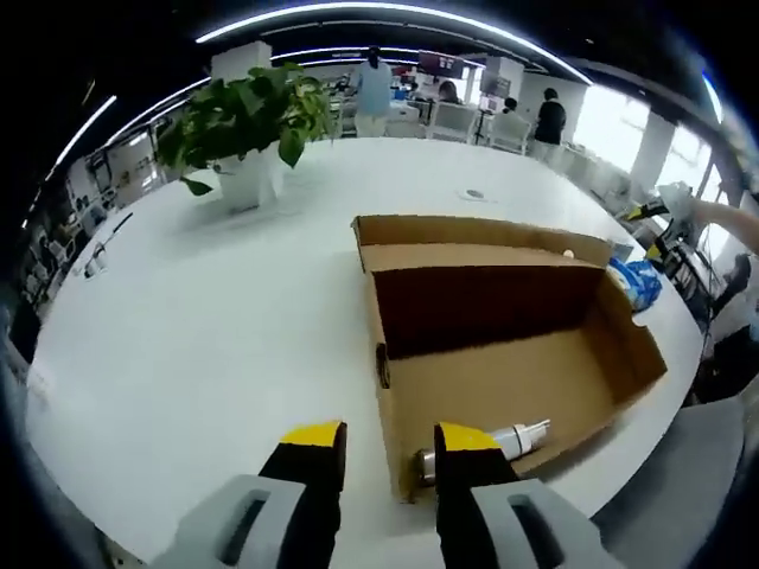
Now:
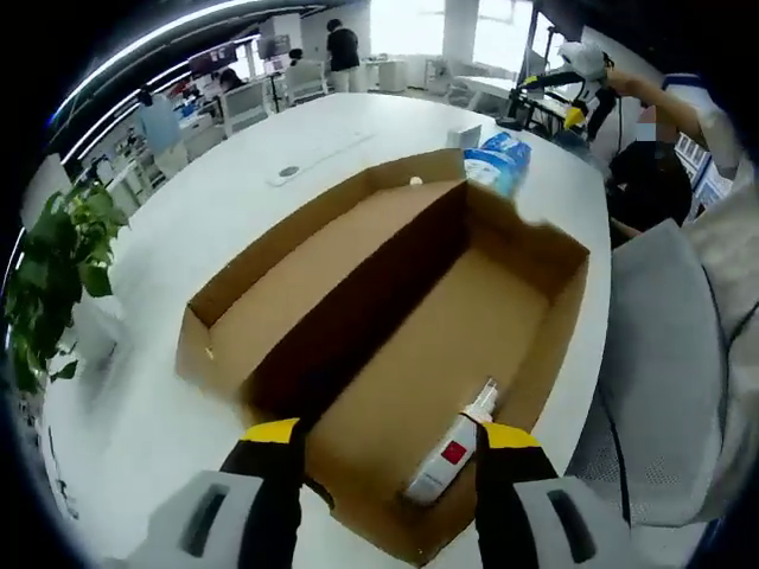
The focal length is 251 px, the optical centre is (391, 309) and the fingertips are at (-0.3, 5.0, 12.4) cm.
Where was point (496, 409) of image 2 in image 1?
[537, 444]
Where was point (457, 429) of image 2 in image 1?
[503, 435]
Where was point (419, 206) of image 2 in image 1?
[567, 263]
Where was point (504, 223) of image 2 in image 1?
[616, 309]
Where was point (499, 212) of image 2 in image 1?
[617, 299]
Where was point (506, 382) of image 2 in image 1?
[557, 431]
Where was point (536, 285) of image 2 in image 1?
[609, 380]
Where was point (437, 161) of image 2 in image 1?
[591, 247]
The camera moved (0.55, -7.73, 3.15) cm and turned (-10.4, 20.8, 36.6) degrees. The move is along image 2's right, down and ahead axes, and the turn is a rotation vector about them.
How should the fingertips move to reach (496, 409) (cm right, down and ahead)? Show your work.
Match in image 1: (537, 444)
Lens distortion: too large to triangulate
Estimated depth ≈ 19.7 cm
Right of the camera ≈ 9.4 cm
Down from the camera ≈ 9.0 cm
Offset = (right, down, depth) − fingertips = (9.4, 9.0, 19.7) − (-0.3, 5.0, 12.4) = (9.7, 4.0, 7.3) cm
Would closing now pinch that exact spot? no
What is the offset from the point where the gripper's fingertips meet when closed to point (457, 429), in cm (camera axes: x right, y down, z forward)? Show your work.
Match in image 1: (503, 435)
Lens distortion: too large to triangulate
Estimated depth ≈ 17.1 cm
Right of the camera ≈ 5.0 cm
Down from the camera ≈ 9.2 cm
Offset = (right, down, depth) − fingertips = (5.0, 9.2, 17.1) − (-0.3, 5.0, 12.4) = (5.3, 4.2, 4.7) cm
Would closing now pinch that exact spot? no
